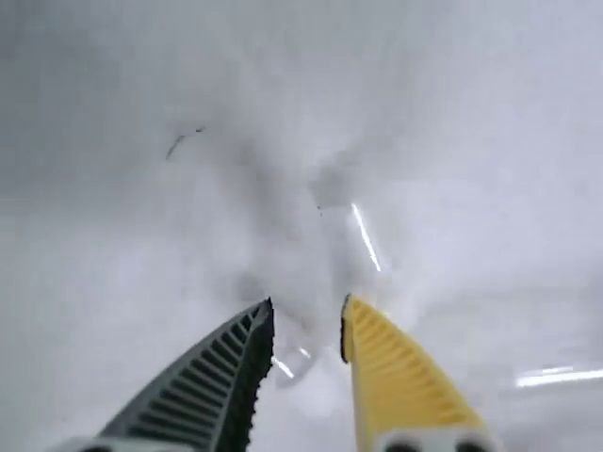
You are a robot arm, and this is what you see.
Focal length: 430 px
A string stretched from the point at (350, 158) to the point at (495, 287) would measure 6.7 centimetres.
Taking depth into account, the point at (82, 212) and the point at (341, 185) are 8.1 centimetres apart.
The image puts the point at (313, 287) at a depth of 14.4 centimetres.
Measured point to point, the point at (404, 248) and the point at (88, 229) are 10.1 centimetres apart.
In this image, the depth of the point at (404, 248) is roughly 13.6 centimetres.
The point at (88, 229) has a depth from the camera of 13.7 centimetres.
